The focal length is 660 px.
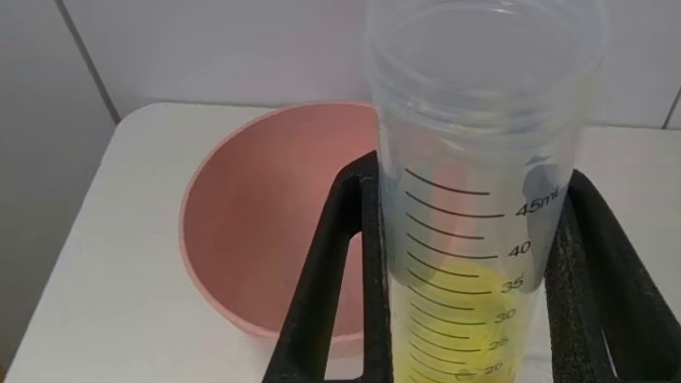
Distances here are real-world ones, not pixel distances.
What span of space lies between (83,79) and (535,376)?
1.182 feet

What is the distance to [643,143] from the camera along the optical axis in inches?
17.35

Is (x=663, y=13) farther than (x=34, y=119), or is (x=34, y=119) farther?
(x=34, y=119)

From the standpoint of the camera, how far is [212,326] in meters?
0.392

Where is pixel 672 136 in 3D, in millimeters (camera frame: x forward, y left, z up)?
(442, -233, 38)

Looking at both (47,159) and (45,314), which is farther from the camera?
(47,159)

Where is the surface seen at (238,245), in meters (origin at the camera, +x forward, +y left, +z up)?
(0.385, 0.057, -0.031)

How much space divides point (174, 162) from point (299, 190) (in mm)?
111

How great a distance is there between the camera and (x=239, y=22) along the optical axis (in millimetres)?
422

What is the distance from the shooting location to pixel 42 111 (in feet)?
1.697

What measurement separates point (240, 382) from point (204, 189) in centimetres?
10.7

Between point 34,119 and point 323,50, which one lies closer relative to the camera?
point 323,50

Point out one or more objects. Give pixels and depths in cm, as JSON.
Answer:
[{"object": "graduated tube", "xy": [472, 245], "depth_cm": 10.4}]

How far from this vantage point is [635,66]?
0.410 m

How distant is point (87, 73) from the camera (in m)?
0.476

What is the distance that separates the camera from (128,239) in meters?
0.432

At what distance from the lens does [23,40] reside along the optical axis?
0.456m

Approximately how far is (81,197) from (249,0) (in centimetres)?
29.7
